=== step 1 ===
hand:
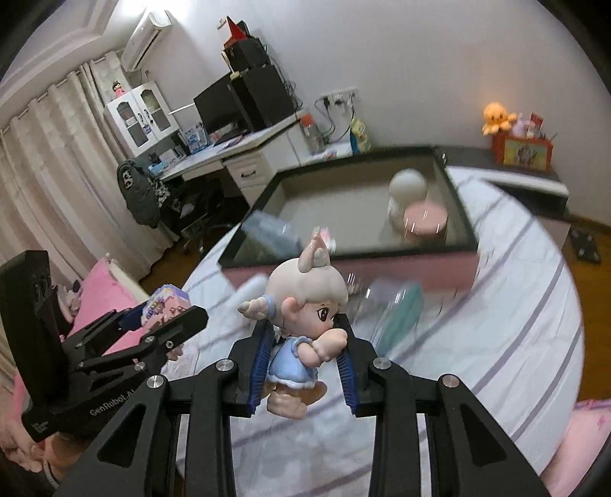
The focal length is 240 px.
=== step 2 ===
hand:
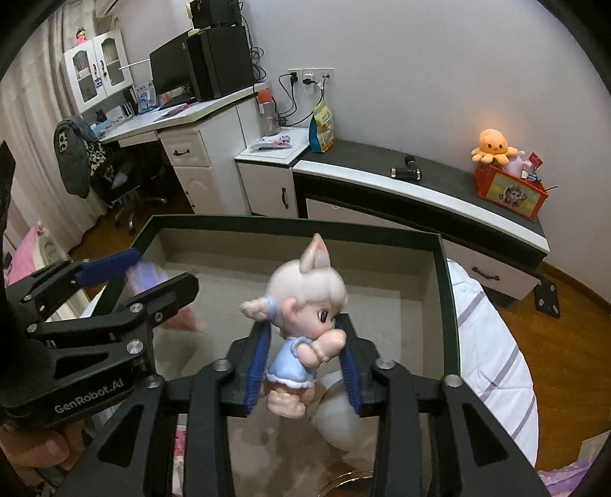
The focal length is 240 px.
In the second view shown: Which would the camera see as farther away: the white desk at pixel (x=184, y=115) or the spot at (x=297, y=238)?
the white desk at pixel (x=184, y=115)
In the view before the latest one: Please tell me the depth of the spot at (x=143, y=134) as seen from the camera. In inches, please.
~65.7 inches
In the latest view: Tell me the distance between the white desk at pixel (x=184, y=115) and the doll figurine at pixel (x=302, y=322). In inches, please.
~39.6 inches
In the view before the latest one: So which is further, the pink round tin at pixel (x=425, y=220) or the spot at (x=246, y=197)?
the spot at (x=246, y=197)
